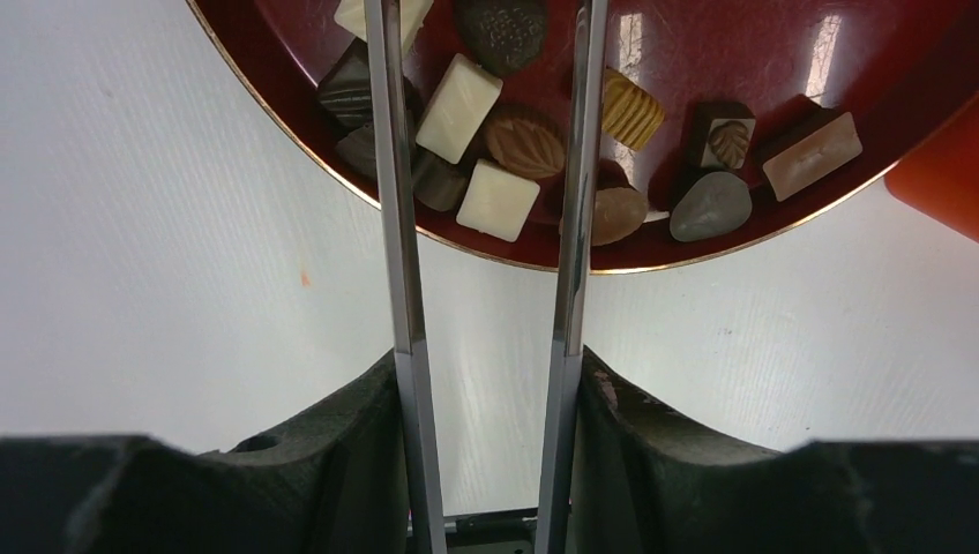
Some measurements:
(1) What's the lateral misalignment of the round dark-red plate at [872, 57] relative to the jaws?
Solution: right by 0.149 m
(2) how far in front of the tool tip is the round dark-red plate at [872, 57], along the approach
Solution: approx. 0.108 m
